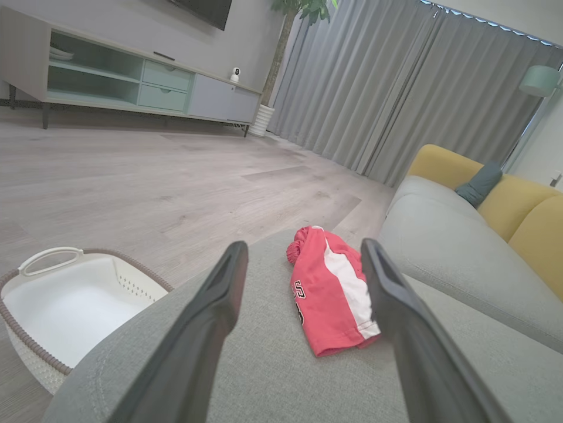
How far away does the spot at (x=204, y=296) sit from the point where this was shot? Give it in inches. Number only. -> 3.2
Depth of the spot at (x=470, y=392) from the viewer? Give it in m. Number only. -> 0.049
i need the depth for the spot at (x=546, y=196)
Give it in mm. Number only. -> 1383
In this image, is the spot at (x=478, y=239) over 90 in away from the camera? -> No.
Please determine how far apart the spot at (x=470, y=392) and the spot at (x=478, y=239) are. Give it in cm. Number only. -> 120.3
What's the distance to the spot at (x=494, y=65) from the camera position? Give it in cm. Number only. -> 305.5
